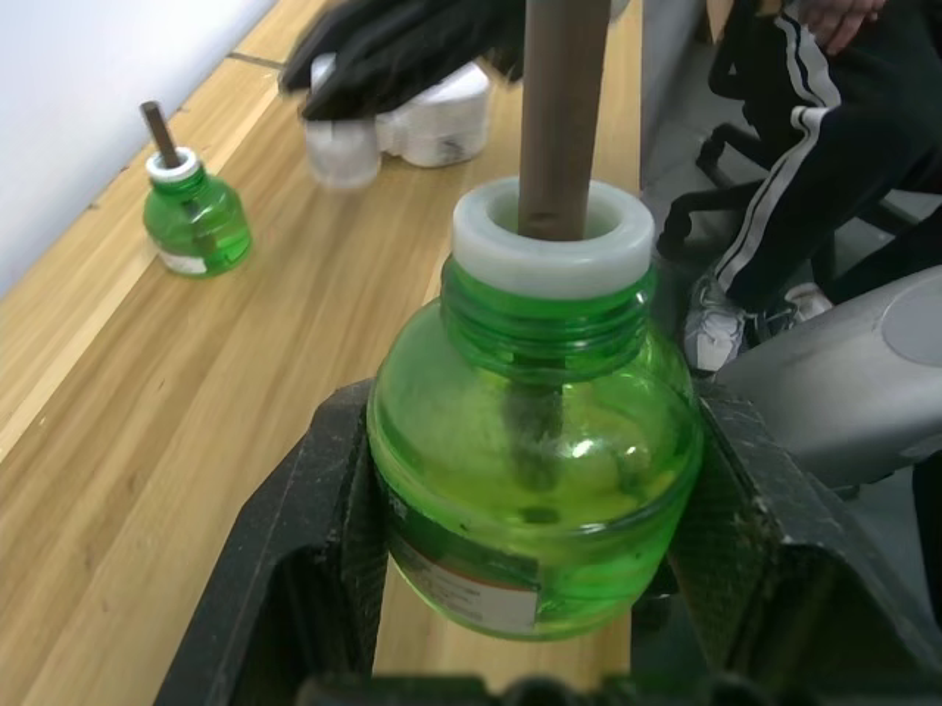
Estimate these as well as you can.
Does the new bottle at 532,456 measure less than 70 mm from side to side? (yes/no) Yes.
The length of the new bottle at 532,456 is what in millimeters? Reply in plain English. Roughly 57 mm.
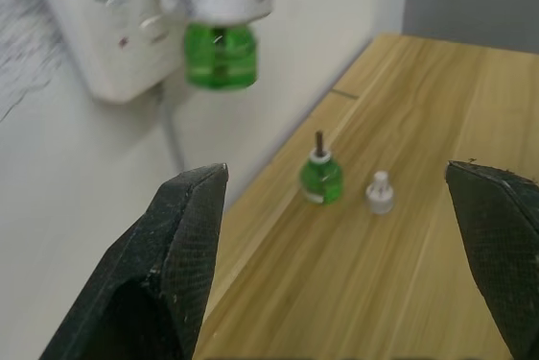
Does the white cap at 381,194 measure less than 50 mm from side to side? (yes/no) Yes.
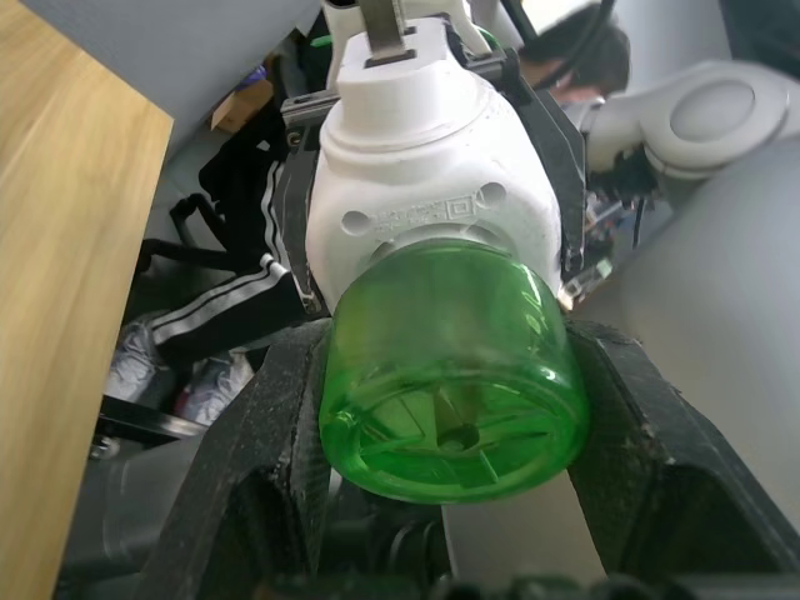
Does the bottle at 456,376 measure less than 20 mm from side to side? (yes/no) No.
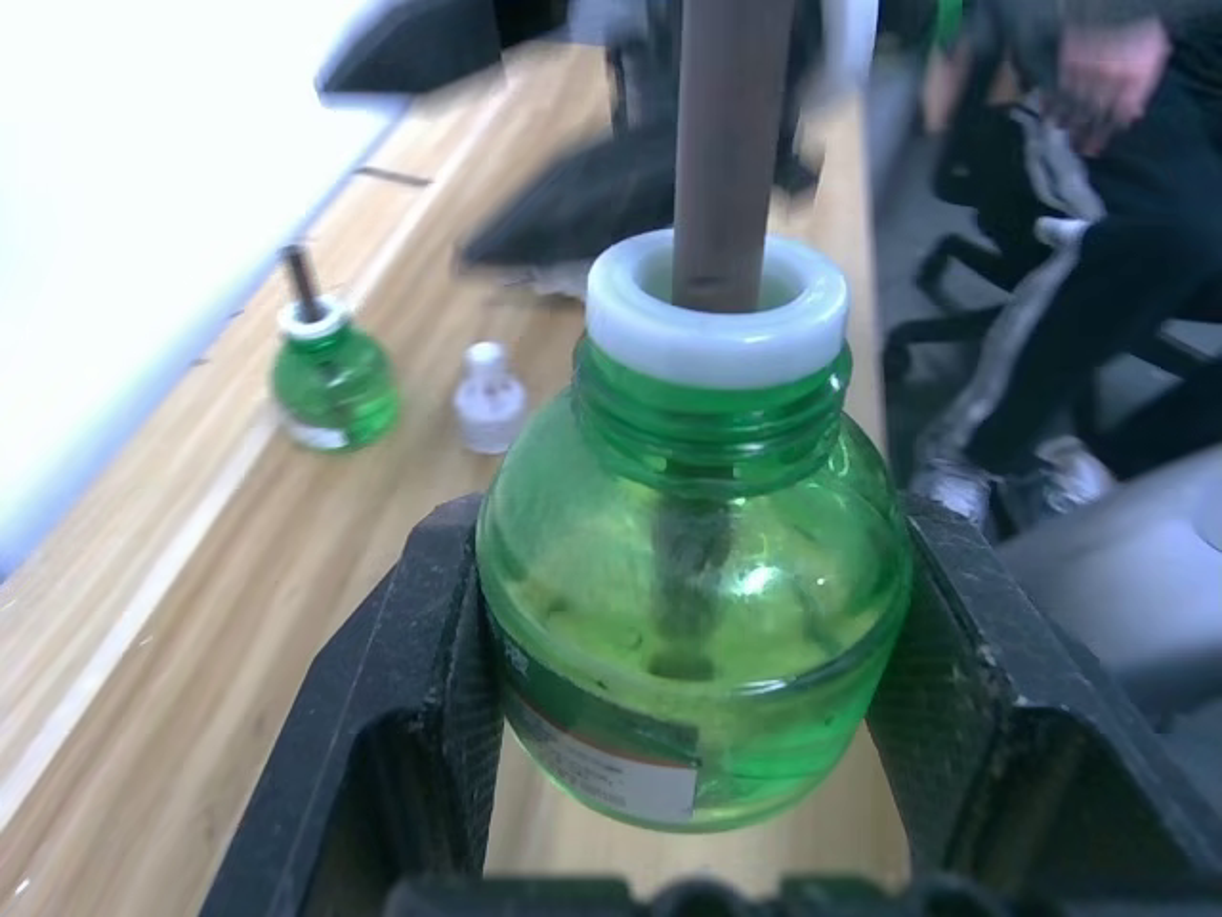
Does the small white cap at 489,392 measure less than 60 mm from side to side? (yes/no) Yes.
